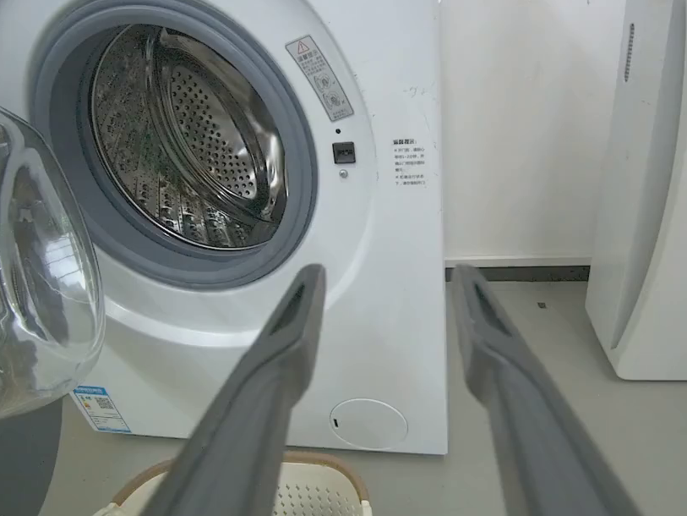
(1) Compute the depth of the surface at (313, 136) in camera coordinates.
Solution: The surface at (313, 136) sits about 42.8cm away.
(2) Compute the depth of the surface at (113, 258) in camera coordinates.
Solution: The surface at (113, 258) sits about 56.6cm away.
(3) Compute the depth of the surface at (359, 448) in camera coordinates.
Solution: The surface at (359, 448) sits about 63.4cm away.
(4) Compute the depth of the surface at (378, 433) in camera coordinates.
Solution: The surface at (378, 433) sits about 60.5cm away.
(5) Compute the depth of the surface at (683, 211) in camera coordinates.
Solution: The surface at (683, 211) sits about 50.0cm away.
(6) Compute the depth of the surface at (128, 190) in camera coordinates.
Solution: The surface at (128, 190) sits about 62.3cm away.
